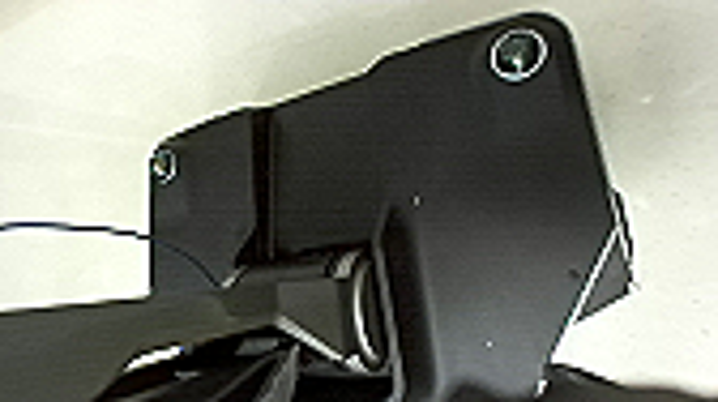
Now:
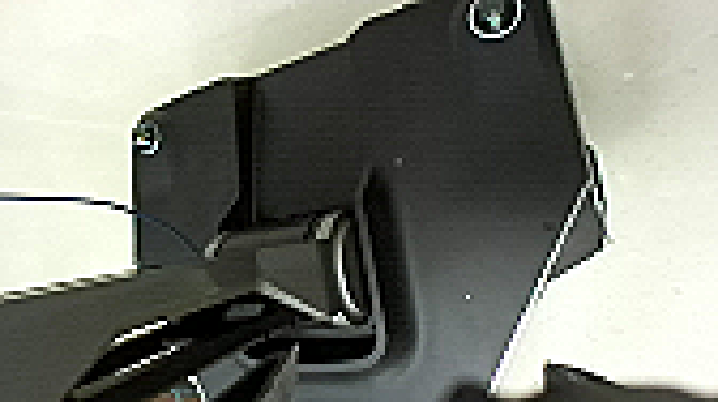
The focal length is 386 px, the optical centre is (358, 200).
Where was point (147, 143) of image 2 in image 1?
[164, 172]
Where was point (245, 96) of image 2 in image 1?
[262, 126]
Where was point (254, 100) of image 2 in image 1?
[270, 130]
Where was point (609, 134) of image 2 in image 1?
[633, 168]
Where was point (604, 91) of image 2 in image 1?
[627, 124]
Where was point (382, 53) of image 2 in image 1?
[402, 90]
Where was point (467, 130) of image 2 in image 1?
[489, 171]
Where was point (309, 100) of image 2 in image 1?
[327, 132]
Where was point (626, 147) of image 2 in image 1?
[649, 181]
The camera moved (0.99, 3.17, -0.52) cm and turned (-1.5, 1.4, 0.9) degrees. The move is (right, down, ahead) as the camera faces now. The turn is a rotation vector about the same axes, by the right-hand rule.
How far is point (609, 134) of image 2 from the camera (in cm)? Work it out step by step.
Match in image 1: (633, 168)
Lens distortion: small
Without the rotation = (633, 168) rotated by (1.5, -1.4, -0.9) degrees = (619, 154)
Parallax in y = 154 - 134 = 20 px
Pixels from centre = 154 - 200 = -46 px
Depth = (focal length * move down - pixels from centre * move ahead) / parallax = (386 * 3.17 - (-46) * (-0.52)) / 20 = (1223.62 - 23.92) / 20 = 1199.7 / 20 = 60.0 cm
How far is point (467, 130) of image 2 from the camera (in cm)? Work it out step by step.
Match in image 1: (489, 171)
Lens distortion: small
Without the rotation = (489, 171) rotated by (1.5, -1.4, -0.9) degrees = (478, 159)
Parallax in y = 159 - 130 = 29 px
Pixels from centre = 159 - 200 = -41 px
Depth = (focal length * move down - pixels from centre * move ahead) / parallax = (386 * 3.17 - (-41) * (-0.52)) / 29 = (1223.62 - 21.32) / 29 = 1202.3 / 29 = 41.5 cm
